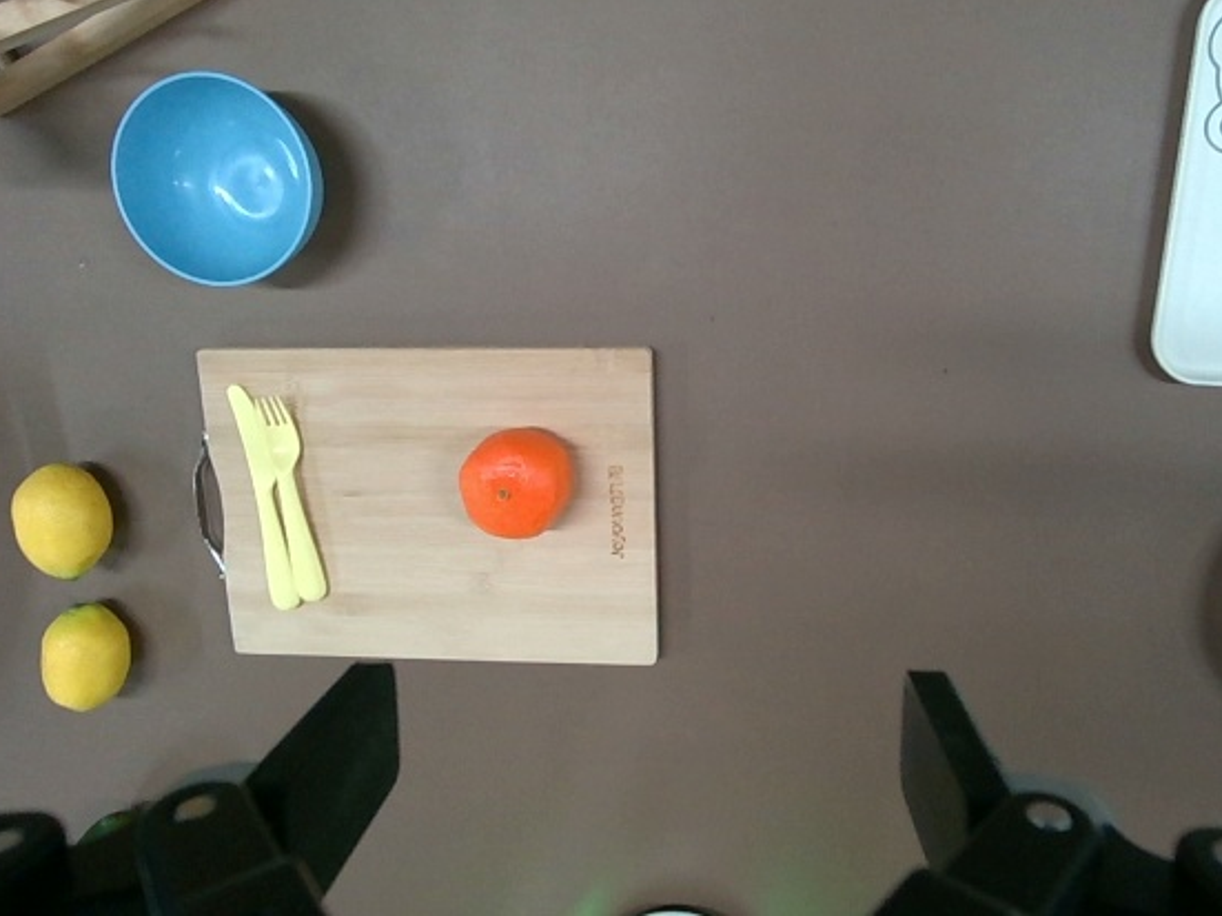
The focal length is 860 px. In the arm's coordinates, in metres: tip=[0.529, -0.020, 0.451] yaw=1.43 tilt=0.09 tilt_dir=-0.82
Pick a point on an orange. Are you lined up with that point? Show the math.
Orange: pixel (517, 473)
Spot straight below the gripper: (726, 380)
Error right in the picture ≈ -0.135 m
Error up in the picture ≈ -0.049 m
Picture right, in the arm's axes = (cos(yaw), sin(yaw)) = (cos(1.43), sin(1.43)) = (0.140, 0.990)
Picture up, in the arm's axes = (-sin(yaw), cos(yaw)) = (-0.990, 0.140)
Move = error right × picture right + error up × picture up = -0.135 × (0.140, 0.990) + (-0.049) × (-0.990, 0.140) = (0.030, -0.141) m
Target = tip + move = (0.529, -0.020) + (0.030, -0.141) = (0.559, -0.161) m
Distance to move = √(0.030² + (-0.141)²) = 0.144 m
Lined up (within 0.02 m)? 0.144 ≥ 0.02, so no
